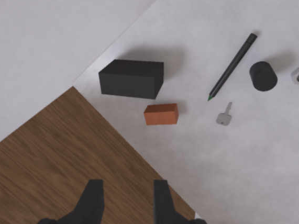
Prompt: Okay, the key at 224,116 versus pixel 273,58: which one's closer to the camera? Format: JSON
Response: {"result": "pixel 273,58"}

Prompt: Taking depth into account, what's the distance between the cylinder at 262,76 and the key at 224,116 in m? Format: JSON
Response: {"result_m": 0.125}

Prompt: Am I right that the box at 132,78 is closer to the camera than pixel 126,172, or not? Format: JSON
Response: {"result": true}

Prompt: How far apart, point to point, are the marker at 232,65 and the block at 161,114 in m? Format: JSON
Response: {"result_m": 0.164}

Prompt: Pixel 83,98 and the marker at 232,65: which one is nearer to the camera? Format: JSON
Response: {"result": "marker at 232,65"}

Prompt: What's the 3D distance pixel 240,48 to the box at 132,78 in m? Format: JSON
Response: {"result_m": 0.192}

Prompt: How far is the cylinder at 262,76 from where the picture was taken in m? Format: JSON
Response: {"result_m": 0.348}

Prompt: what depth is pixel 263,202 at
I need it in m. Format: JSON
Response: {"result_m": 0.552}

